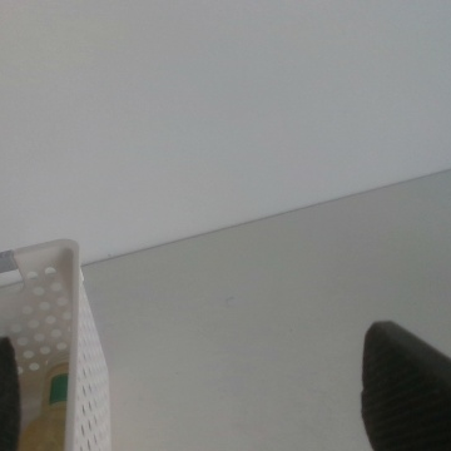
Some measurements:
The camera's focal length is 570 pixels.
What left/right and up/down correction puts the bottle at (x=45, y=431) dead ahead of the jaws?
1. 4 inches to the left, 9 inches up
2. 4 inches to the right, 9 inches up
3. 4 inches to the left, 9 inches down
4. 4 inches to the right, 9 inches down

3

After a 4 inches push forward along its pointing axis, is the end effector still shy of the bottle at (x=45, y=431)?
1. No
2. Yes

2

